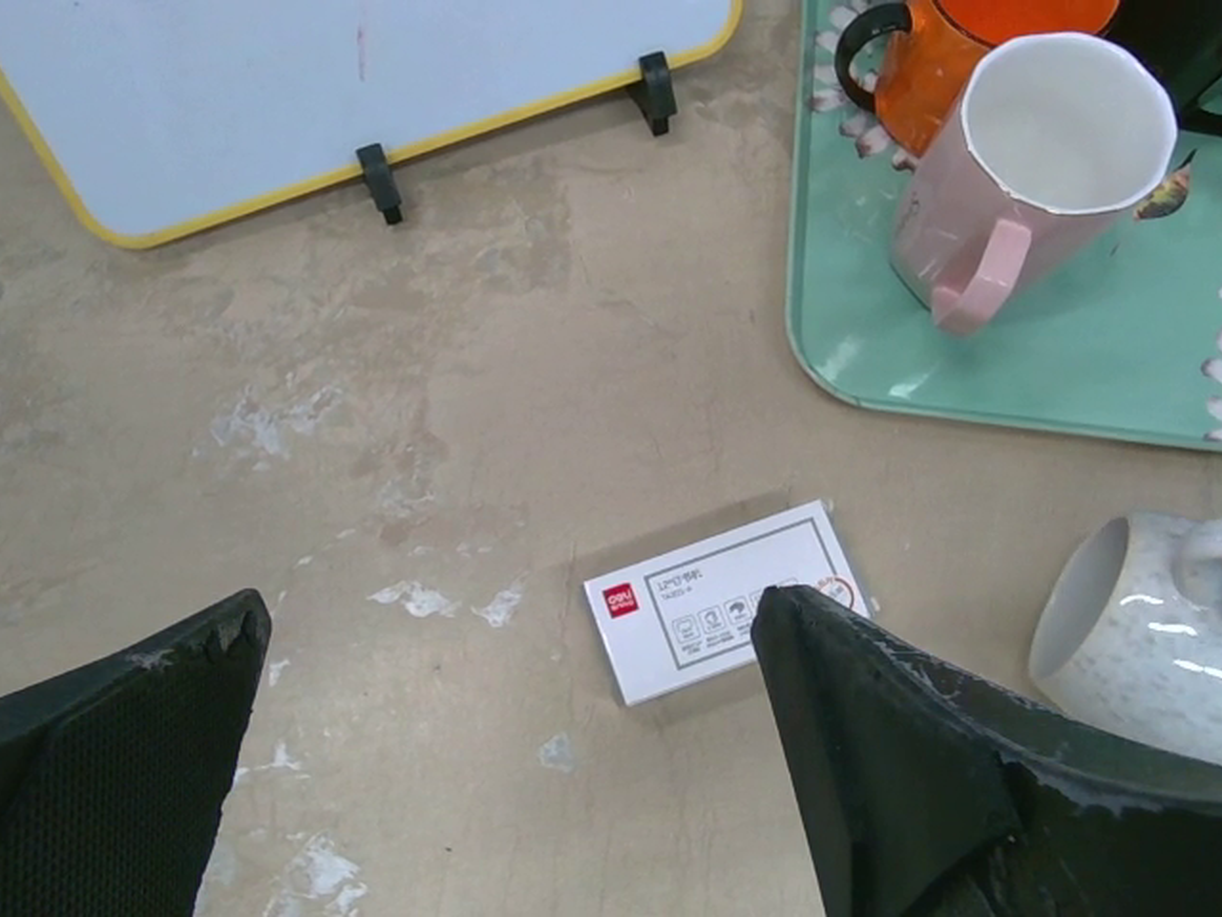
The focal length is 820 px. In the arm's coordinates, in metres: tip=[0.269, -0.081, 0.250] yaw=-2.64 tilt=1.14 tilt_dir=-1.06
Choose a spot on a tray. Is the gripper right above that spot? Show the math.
Tray: at (1186, 342)
Going straight down, the gripper lands at: (557, 681)
Offset right in the picture ≈ 0.316 m
Offset up in the picture ≈ 0.166 m
Picture right, in the arm's axes = (cos(yaw), sin(yaw)) = (cos(-2.64), sin(-2.64)) = (-0.877, -0.481)
Picture up, in the arm's axes = (-sin(yaw), cos(yaw)) = (0.481, -0.877)
Move = offset right * picture right + offset up * picture up = 0.316 * (-0.877, -0.481) + 0.166 * (0.481, -0.877) = (-0.197, -0.298) m
Goal = tip + move = (0.269, -0.081) + (-0.197, -0.298) = (0.072, -0.379) m
Distance to move = sqrt((-0.197)^2 + (-0.298)^2) = 0.357 m
Lined up (within 0.02 m)? 0.357 >= 0.02, so no
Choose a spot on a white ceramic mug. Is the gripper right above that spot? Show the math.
White ceramic mug: at (1146, 669)
Going straight down, the gripper lands at: (557, 681)
Offset right in the picture ≈ 0.206 m
Offset up in the picture ≈ -0.001 m
Picture right, in the arm's axes = (cos(yaw), sin(yaw)) = (cos(-2.64), sin(-2.64)) = (-0.877, -0.481)
Picture up, in the arm's axes = (-sin(yaw), cos(yaw)) = (0.481, -0.877)
Move = offset right * picture right + offset up * picture up = 0.206 * (-0.877, -0.481) + (-0.001) * (0.481, -0.877) = (-0.181, -0.098) m
Goal = tip + move = (0.269, -0.081) + (-0.181, -0.098) = (0.088, -0.179) m
Distance to move = sqrt((-0.181)^2 + (-0.098)^2) = 0.206 m
Lined up (within 0.02 m)? 0.206 >= 0.02, so no
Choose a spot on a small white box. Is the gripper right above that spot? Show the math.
Small white box: at (674, 602)
Going straight down, the gripper lands at: (557, 681)
Offset right in the picture ≈ 0.049 m
Offset up in the picture ≈ 0.030 m
Picture right, in the arm's axes = (cos(yaw), sin(yaw)) = (cos(-2.64), sin(-2.64)) = (-0.877, -0.481)
Picture up, in the arm's axes = (-sin(yaw), cos(yaw)) = (0.481, -0.877)
Move = offset right * picture right + offset up * picture up = 0.049 * (-0.877, -0.481) + 0.030 * (0.481, -0.877) = (-0.029, -0.050) m
Goal = tip + move = (0.269, -0.081) + (-0.029, -0.050) = (0.240, -0.131) m
Distance to move = sqrt((-0.029)^2 + (-0.050)^2) = 0.058 m
Lined up (within 0.02 m)? 0.058 >= 0.02, so no
